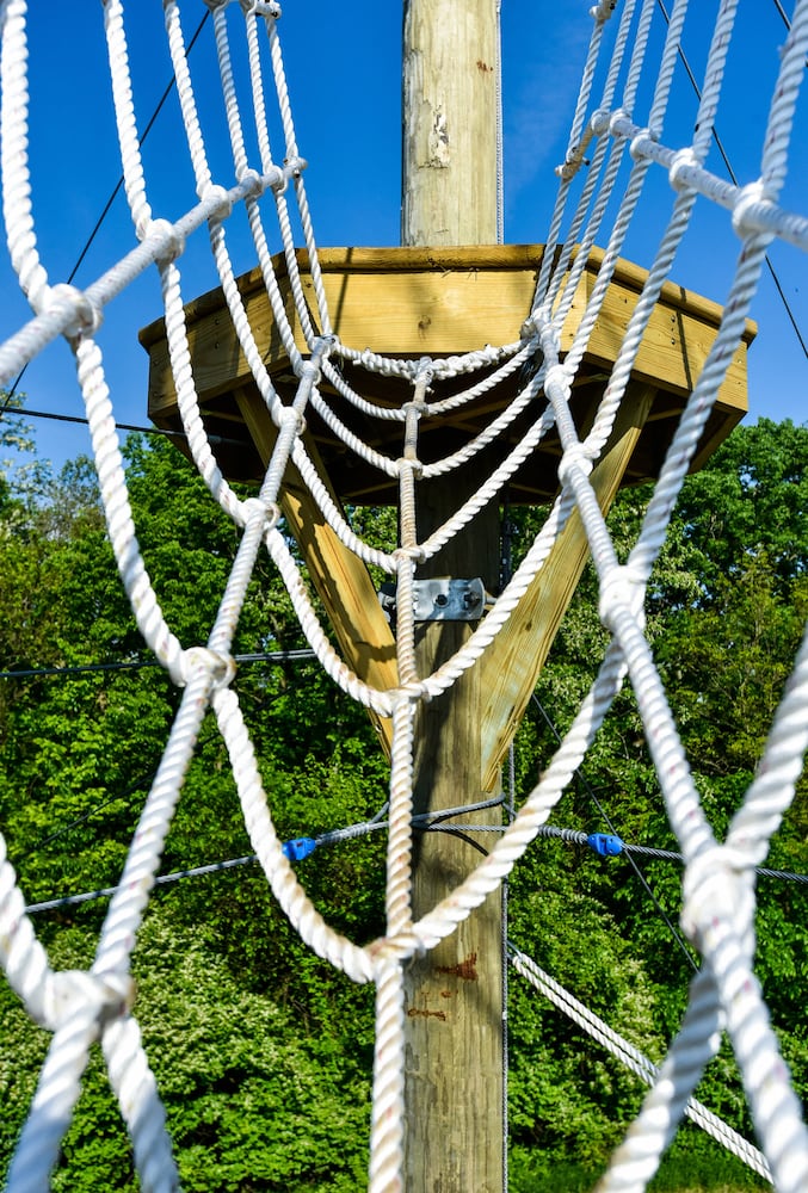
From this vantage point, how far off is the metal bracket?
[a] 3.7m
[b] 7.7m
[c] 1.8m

[a]

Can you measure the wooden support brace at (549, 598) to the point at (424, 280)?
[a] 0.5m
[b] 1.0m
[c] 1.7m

[b]

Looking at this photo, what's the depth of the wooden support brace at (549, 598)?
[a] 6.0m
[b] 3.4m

[b]

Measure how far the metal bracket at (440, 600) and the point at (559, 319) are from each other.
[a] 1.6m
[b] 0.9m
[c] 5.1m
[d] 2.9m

[b]

